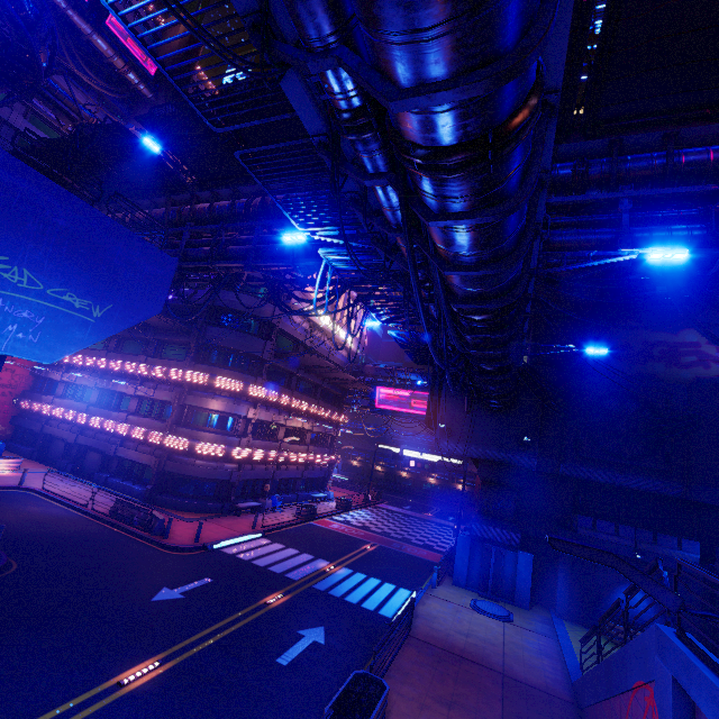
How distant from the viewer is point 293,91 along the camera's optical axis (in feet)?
19.3

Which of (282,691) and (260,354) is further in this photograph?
(260,354)

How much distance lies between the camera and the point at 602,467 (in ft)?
67.3

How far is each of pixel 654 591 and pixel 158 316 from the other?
28453mm

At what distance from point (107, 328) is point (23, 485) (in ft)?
55.8

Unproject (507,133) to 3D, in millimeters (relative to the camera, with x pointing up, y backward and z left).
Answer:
(2558, -4062, -1669)

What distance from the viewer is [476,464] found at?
75.2ft

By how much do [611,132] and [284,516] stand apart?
29.9 m

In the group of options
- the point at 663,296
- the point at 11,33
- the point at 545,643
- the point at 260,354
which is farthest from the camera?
the point at 260,354

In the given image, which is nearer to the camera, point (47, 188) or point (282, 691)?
point (282, 691)

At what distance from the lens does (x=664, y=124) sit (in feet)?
38.8

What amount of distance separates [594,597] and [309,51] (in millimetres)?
24523

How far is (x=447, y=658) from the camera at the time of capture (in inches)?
506

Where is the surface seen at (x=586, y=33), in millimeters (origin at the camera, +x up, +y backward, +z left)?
(9192, -10125, -6407)

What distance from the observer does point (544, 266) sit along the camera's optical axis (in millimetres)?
12898

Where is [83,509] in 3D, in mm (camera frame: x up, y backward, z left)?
(-8728, -20922, 16051)

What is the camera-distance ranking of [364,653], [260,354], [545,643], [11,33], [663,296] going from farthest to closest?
[260,354]
[11,33]
[545,643]
[364,653]
[663,296]

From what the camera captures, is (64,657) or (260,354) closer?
(64,657)

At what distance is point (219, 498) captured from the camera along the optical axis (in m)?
25.9

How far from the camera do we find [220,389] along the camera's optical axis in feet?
86.5

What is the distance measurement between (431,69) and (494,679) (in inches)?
656

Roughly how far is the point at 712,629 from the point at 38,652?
1022 inches

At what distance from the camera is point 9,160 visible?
37.5ft
